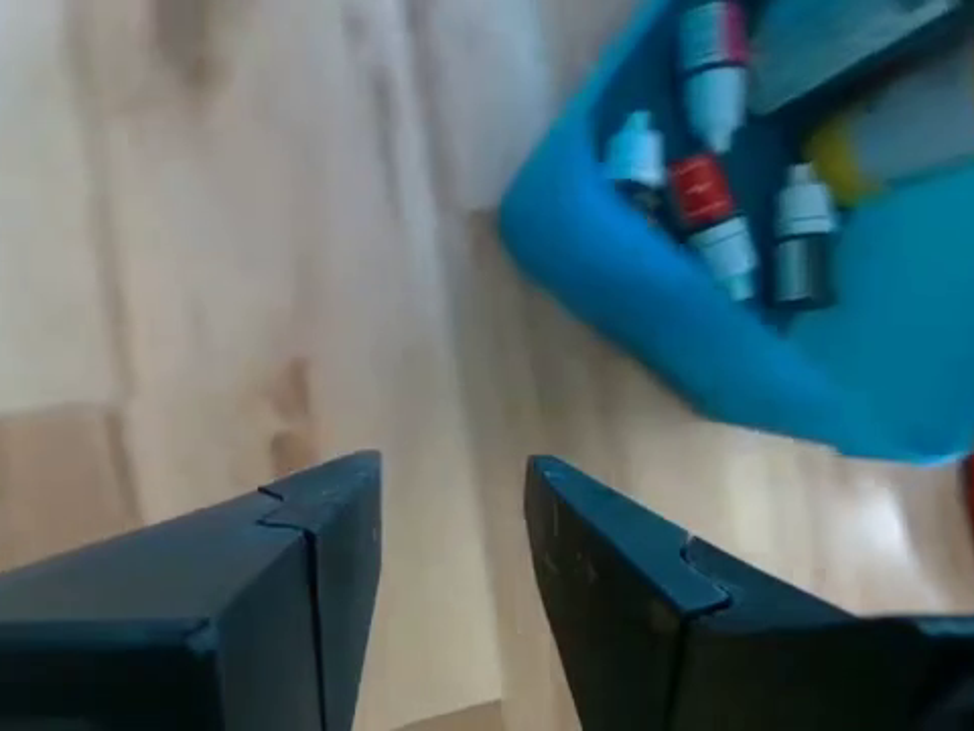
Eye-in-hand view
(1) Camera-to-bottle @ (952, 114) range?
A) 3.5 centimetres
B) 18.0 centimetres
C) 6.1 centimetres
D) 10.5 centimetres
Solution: B) 18.0 centimetres
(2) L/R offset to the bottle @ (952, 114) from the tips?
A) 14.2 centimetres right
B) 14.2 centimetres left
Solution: A) 14.2 centimetres right
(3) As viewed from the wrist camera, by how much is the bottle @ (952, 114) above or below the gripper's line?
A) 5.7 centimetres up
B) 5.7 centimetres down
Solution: A) 5.7 centimetres up
